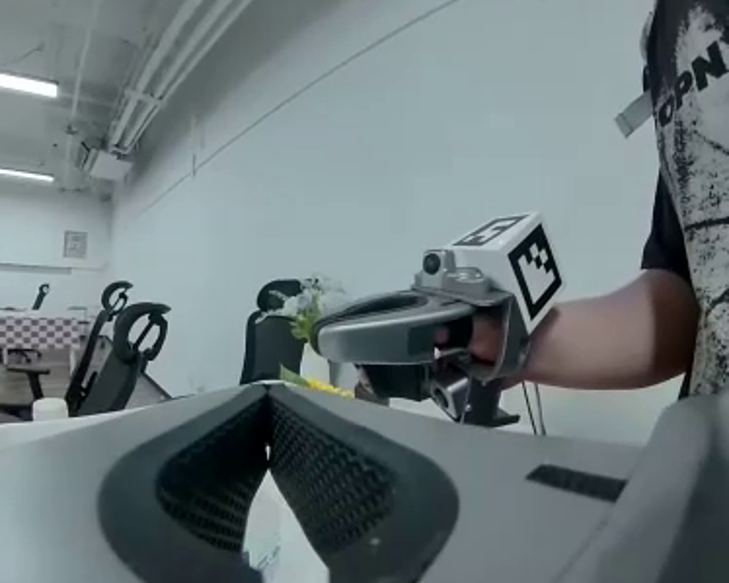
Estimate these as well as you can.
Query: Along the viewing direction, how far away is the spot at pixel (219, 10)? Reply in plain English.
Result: Measured from the camera, the spot at pixel (219, 10) is 109.8 centimeters away.
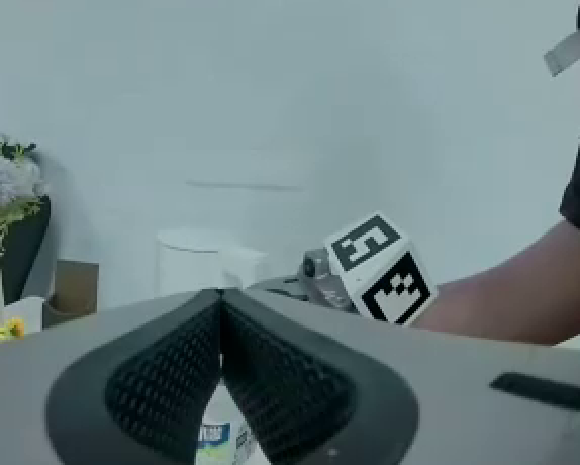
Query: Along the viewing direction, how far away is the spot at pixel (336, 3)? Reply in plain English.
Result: Measured from the camera, the spot at pixel (336, 3) is 67.0 centimeters away.
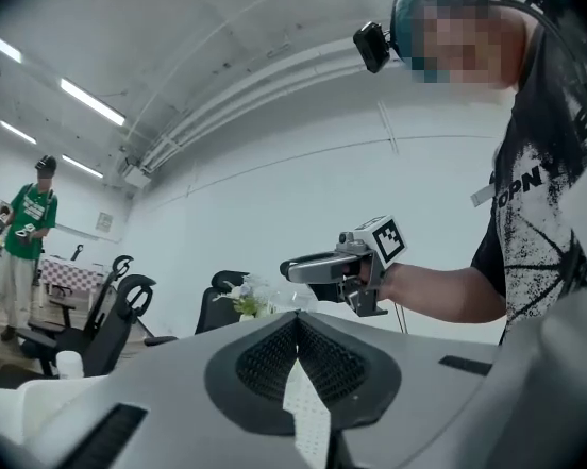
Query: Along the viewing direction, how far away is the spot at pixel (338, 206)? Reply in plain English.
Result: Measured from the camera, the spot at pixel (338, 206) is 106.8 centimeters away.
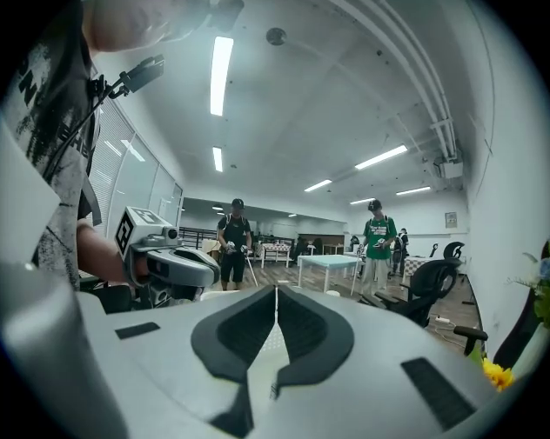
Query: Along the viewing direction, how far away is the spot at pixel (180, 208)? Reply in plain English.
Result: Measured from the camera, the spot at pixel (180, 208) is 401.8 centimeters away.
